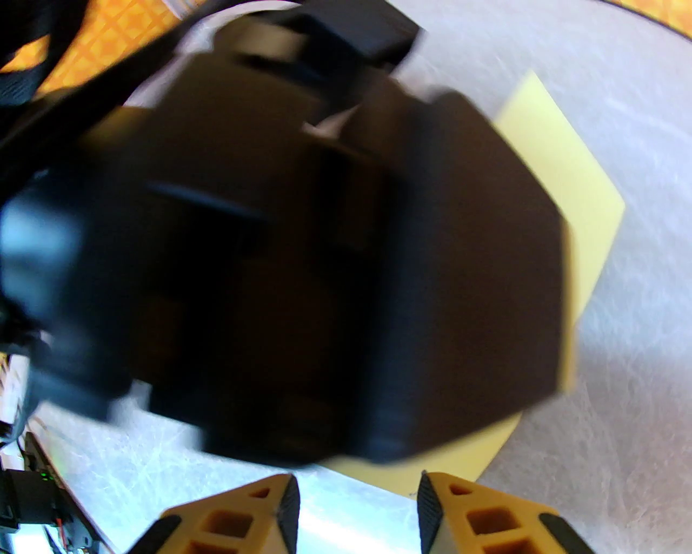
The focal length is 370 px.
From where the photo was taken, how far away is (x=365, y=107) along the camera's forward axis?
0.184 ft

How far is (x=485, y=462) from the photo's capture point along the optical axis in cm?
15.1

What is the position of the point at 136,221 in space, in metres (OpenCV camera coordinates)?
(-0.022, -0.008, 0.032)

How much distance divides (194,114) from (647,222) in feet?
0.77

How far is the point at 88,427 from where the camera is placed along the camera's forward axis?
24.3cm

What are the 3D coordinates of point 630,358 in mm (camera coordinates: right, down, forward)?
(145, 32, 141)

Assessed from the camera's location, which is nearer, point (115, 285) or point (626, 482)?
point (115, 285)

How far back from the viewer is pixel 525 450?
0.15m

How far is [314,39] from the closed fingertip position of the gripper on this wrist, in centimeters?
13.1

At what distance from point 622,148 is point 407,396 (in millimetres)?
249

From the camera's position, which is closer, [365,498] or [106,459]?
[365,498]

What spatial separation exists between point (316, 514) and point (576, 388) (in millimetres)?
149

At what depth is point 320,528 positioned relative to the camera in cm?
16.3

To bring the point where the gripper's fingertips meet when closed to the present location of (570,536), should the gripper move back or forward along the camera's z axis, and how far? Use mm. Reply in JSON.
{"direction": "back", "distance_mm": 39}

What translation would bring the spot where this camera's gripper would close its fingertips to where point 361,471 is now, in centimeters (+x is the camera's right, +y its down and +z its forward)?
(0.4, 3.9, 7.8)

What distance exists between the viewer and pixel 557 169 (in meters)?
0.19

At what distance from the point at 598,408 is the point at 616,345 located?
0.03 m

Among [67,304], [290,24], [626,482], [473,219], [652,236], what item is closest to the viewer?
[67,304]

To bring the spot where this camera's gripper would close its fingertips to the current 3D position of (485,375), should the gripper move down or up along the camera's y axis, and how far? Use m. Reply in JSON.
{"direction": "up", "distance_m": 0.038}

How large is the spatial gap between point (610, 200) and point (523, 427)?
0.467 ft

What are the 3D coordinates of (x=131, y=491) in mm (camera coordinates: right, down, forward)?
(-171, 151, 208)

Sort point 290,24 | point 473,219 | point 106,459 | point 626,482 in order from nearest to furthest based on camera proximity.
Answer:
point 473,219
point 290,24
point 626,482
point 106,459

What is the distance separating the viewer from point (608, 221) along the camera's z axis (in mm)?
166

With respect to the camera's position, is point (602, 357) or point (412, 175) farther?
point (602, 357)

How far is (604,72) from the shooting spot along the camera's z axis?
7.69 inches

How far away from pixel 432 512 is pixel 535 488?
105 millimetres

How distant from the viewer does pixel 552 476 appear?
0.14 m
